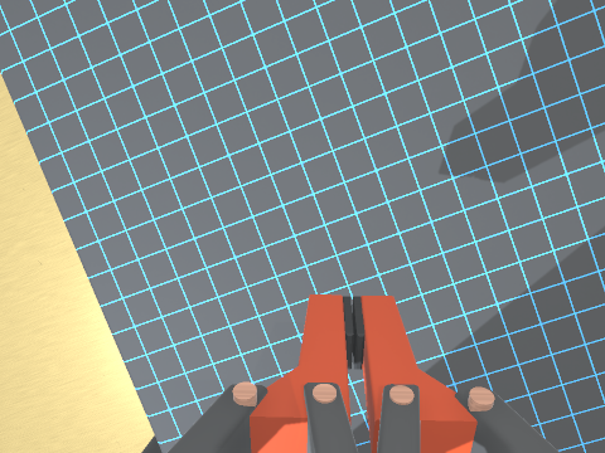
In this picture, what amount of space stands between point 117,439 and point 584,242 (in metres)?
1.041

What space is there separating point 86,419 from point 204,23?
1028 millimetres

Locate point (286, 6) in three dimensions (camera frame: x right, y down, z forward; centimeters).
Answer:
(-0.5, -6.8, 16.5)

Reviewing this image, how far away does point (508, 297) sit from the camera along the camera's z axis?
6.65 inches

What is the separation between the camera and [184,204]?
6.99 inches

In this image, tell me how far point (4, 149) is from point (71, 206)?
917 mm

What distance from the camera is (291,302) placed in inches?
7.00

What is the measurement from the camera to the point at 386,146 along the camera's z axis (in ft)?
0.548

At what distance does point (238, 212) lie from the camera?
176 millimetres

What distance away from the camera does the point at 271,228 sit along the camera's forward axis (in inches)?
6.90

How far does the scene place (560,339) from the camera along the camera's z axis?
0.169 metres

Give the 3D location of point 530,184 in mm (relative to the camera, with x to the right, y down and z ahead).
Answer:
(70, -13, 163)

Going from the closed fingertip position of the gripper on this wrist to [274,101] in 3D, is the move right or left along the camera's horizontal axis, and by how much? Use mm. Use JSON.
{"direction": "left", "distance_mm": 21}

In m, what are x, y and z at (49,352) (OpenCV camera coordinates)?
(-0.474, 0.237, 1.012)

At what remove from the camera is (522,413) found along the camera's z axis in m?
0.173

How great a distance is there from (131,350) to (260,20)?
0.118 metres

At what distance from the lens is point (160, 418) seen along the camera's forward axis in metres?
0.189

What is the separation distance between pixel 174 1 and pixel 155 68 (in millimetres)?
21

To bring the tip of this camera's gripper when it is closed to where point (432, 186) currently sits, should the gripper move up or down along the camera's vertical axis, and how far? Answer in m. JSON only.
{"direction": "up", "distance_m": 0.034}

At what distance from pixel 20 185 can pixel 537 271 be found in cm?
99.8

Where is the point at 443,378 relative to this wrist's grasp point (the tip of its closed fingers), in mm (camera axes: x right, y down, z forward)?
(34, 28, 38)
